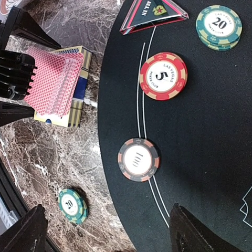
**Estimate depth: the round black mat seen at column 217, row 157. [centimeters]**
It's about 13.2 cm away.

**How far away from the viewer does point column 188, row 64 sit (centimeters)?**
14.4 cm, roughly.

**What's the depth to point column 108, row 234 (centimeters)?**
Roughly 17.5 cm from the viewpoint.

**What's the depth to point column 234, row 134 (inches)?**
Somewhere near 5.0 in.

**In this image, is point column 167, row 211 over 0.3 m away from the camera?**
no

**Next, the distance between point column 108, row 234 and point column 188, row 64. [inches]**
roughly 7.5 in

